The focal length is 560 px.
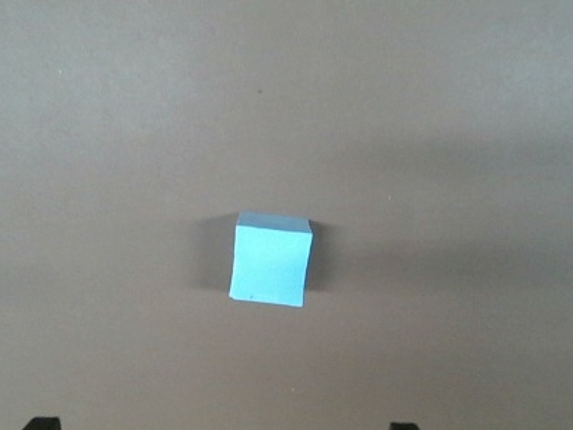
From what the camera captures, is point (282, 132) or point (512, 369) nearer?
point (282, 132)

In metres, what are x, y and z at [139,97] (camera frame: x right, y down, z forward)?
(-0.124, -0.098, 0.463)

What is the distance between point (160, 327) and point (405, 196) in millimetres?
248

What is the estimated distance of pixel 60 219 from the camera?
1.574 ft

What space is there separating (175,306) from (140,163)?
131mm

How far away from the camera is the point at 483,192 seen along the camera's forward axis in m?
0.484

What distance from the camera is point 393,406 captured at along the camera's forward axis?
0.518 meters

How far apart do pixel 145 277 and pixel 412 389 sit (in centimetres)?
26.8

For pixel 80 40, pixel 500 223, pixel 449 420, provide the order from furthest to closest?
pixel 449 420 → pixel 500 223 → pixel 80 40

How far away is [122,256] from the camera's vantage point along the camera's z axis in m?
0.487

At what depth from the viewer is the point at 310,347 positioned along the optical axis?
506 mm

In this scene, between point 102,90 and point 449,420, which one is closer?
point 102,90

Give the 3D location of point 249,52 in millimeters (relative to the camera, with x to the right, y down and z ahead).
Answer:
(-31, -133, 459)

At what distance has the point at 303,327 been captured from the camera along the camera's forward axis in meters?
0.502

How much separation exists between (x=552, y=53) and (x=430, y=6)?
10.7 cm

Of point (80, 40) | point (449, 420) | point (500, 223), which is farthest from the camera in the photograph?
point (449, 420)

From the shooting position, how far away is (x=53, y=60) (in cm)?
45.6

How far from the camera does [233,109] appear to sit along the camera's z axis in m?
0.467

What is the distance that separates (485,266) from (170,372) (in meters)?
0.302

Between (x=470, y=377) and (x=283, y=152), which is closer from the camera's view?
(x=283, y=152)

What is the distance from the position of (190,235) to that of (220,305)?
7.0 centimetres

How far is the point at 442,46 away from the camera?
462 mm

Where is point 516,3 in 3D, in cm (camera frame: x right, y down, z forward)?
(18.3, -16.8, 45.8)
